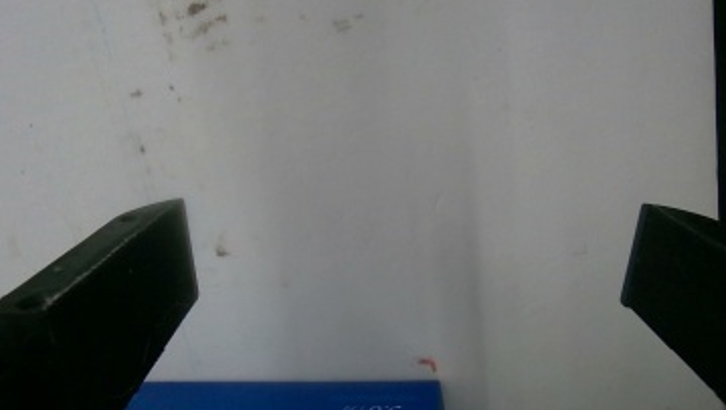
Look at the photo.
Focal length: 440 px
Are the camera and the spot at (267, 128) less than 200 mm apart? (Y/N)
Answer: N.
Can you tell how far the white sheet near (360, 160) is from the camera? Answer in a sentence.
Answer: The depth is 233 mm.
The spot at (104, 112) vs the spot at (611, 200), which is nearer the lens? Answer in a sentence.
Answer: The nearer one is the spot at (611, 200).
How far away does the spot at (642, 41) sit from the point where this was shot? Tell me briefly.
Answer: About 195 mm.
